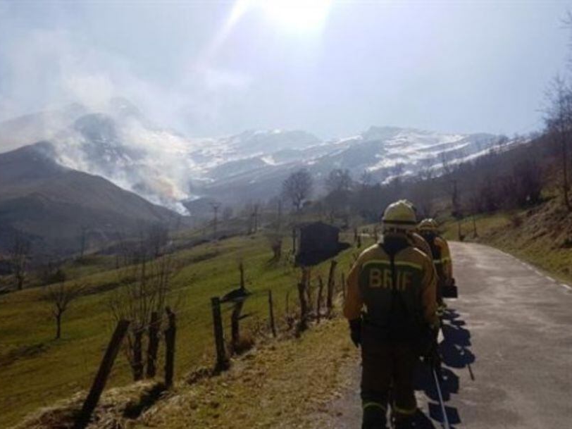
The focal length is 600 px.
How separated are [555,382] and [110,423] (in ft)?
23.5

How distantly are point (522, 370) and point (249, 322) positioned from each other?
26.2 m

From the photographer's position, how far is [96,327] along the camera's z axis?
2345 inches

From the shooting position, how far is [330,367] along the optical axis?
11780 mm

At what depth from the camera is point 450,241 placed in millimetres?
73582

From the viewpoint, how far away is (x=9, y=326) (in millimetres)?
66420

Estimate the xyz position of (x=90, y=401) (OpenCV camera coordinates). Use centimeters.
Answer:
(-312, 299, 968)

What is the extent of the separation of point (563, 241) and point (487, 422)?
3080 centimetres

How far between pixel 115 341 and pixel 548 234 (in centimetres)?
3873

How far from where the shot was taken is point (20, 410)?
99.0ft

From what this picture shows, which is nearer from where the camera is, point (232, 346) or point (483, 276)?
point (232, 346)

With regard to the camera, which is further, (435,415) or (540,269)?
(540,269)

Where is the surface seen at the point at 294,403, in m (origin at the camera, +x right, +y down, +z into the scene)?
(0.13, 2.99, 9.55)

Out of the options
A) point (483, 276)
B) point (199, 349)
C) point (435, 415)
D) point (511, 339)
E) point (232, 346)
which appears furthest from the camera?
point (199, 349)

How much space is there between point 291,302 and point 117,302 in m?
14.4

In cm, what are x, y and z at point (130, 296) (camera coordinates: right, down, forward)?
(-655, 345, 2558)

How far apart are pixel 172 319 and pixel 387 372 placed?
789cm

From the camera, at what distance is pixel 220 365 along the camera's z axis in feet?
43.9

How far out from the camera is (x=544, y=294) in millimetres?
20352

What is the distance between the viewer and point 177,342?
133 feet

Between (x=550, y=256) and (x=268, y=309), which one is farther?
(x=268, y=309)

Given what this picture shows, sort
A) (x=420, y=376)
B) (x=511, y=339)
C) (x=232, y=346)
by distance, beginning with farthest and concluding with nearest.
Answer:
(x=232, y=346) → (x=511, y=339) → (x=420, y=376)

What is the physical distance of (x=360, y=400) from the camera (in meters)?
9.55
